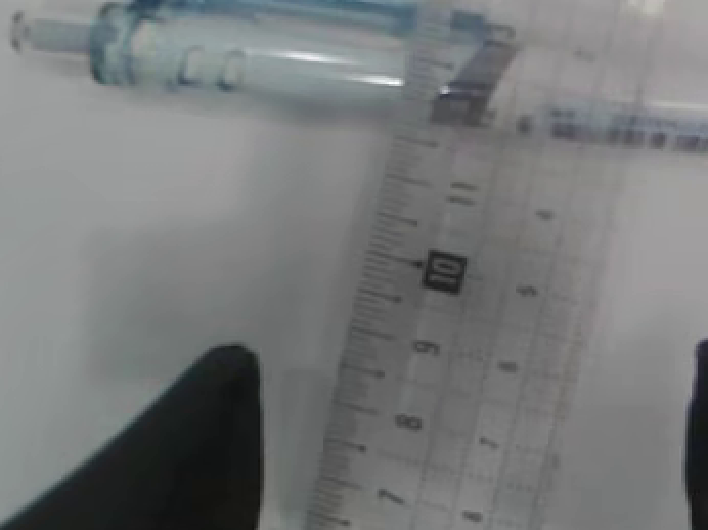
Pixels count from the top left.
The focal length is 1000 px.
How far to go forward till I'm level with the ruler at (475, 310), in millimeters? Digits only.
13
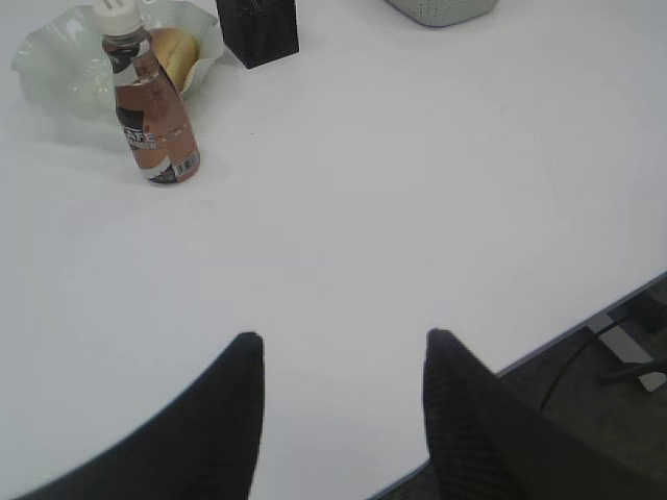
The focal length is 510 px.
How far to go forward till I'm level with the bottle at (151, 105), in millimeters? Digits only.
337
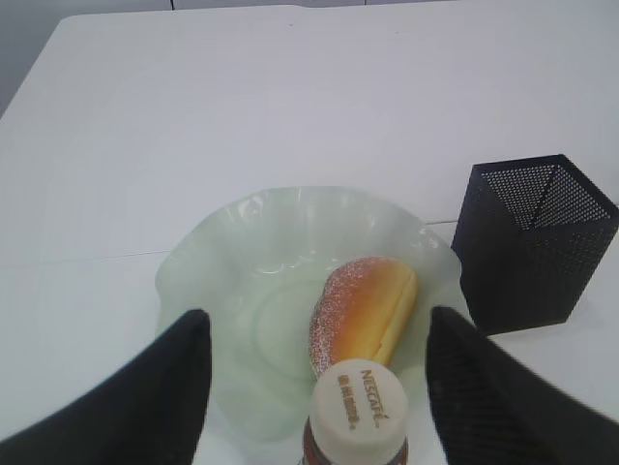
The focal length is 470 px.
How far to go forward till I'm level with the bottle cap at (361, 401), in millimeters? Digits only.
21
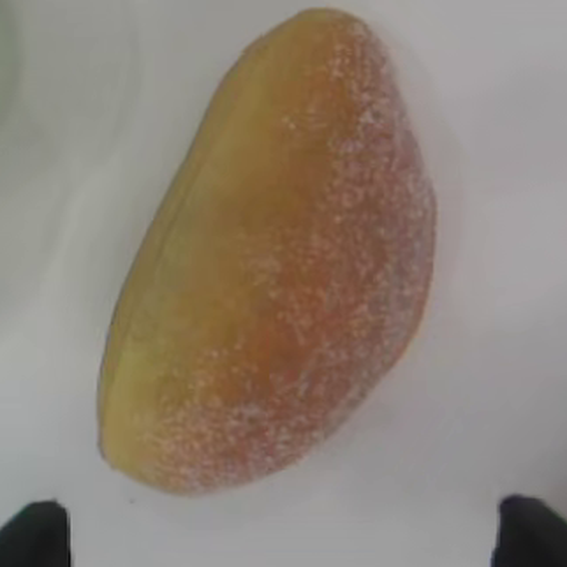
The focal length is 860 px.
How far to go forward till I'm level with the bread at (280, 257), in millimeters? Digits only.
66
